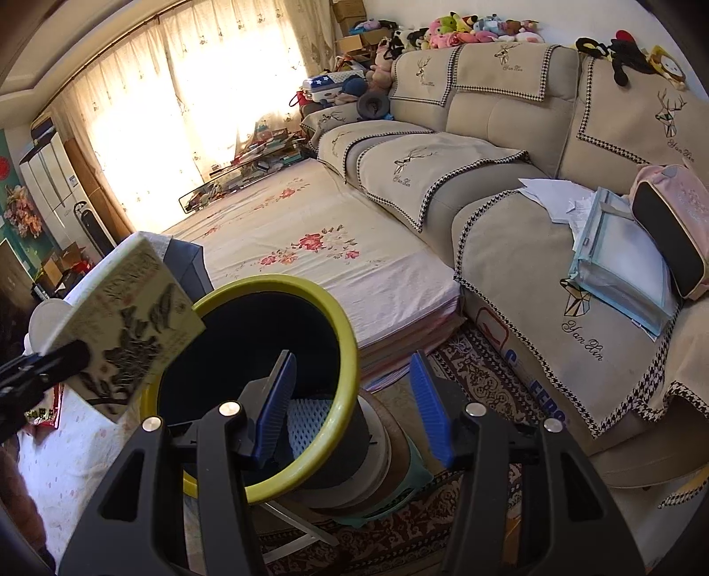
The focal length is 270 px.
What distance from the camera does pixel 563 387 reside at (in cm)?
42.1

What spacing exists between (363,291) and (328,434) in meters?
0.76

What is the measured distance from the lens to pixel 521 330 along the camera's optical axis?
55.1cm

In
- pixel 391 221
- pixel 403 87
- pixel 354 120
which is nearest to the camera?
pixel 391 221

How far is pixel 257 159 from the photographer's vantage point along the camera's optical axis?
216.6 centimetres

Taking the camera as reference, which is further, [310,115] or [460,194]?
[310,115]

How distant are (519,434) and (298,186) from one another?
1931mm

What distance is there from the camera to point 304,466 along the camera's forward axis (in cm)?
14.8

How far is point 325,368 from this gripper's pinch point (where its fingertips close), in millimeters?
216

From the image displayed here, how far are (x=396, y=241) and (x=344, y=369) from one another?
0.93 metres

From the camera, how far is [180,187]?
88.39 inches

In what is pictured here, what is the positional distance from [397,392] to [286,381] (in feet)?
2.67

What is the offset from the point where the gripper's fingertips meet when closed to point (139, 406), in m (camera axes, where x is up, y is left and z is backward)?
(-0.082, 0.217, -0.067)

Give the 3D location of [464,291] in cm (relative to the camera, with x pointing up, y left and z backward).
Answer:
(-0.3, -36.1, -82.6)

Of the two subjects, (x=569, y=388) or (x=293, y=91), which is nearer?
(x=569, y=388)

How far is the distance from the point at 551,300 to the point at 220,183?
260.7 centimetres

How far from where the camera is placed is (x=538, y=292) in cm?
48.4

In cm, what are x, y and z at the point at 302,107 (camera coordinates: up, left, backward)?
(159.9, 43.1, -195.9)

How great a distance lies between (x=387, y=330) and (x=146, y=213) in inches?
111.18

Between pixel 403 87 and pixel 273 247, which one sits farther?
pixel 403 87

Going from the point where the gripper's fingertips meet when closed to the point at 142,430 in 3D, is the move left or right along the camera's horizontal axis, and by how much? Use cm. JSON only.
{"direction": "left", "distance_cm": 6.6}

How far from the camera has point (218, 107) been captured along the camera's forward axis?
76.85 inches

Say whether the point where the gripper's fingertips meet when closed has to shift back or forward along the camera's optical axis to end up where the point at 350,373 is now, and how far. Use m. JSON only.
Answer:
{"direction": "forward", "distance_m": 0.058}

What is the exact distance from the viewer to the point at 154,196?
2150 mm

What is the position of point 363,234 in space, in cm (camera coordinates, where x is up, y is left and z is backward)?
(24.0, -5.0, -115.5)

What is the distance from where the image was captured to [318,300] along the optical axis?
0.805ft

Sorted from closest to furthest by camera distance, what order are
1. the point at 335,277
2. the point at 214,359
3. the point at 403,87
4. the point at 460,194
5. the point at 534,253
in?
the point at 214,359 → the point at 534,253 → the point at 460,194 → the point at 335,277 → the point at 403,87
